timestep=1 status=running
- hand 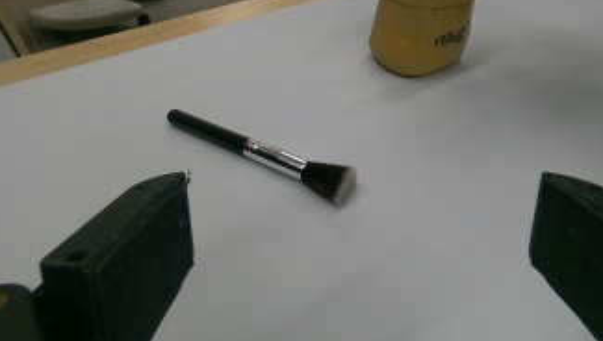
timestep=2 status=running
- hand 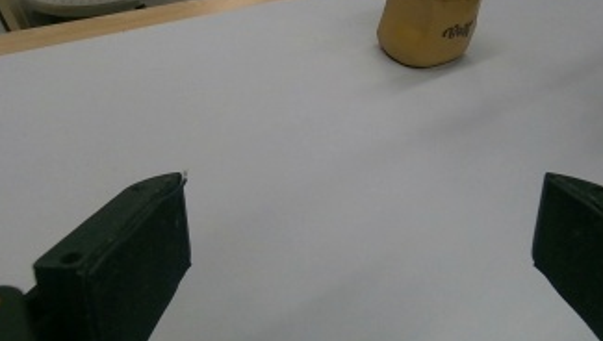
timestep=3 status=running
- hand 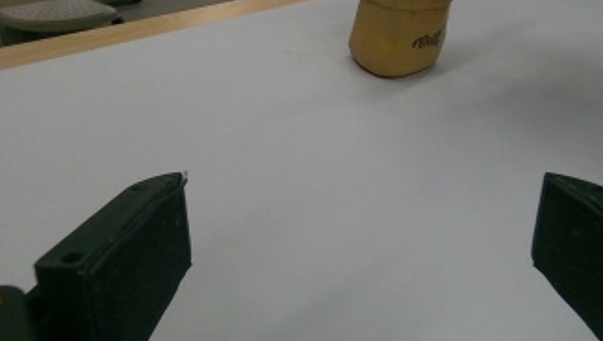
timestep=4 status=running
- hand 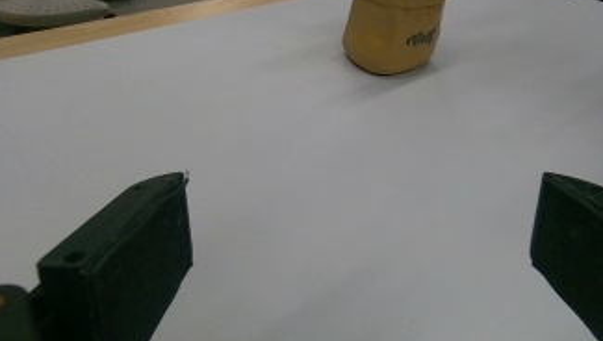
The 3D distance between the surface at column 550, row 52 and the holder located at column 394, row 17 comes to twenty centimetres.
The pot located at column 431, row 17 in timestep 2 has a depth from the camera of thirty-one centimetres.
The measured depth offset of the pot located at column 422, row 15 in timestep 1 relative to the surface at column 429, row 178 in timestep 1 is five centimetres.
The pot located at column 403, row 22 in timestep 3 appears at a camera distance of thirty-one centimetres.
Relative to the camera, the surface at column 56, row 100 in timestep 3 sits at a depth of thirty-two centimetres.
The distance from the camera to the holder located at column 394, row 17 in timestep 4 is thirty-one centimetres.
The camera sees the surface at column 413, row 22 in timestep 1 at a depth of thirty-one centimetres.
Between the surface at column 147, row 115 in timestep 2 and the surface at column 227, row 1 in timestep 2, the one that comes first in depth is the surface at column 147, row 115 in timestep 2.
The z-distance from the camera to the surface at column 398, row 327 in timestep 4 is eighteen centimetres.
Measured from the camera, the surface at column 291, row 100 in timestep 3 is thirty-two centimetres away.
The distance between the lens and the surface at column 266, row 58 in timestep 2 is thirty-five centimetres.
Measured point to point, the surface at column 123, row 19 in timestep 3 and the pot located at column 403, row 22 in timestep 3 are one hundred eighty-nine centimetres apart.
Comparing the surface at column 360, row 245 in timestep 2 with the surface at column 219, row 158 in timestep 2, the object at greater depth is the surface at column 219, row 158 in timestep 2.
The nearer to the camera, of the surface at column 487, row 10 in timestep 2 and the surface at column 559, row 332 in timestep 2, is the surface at column 559, row 332 in timestep 2.
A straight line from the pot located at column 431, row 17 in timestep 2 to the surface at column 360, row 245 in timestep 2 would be twenty centimetres long.
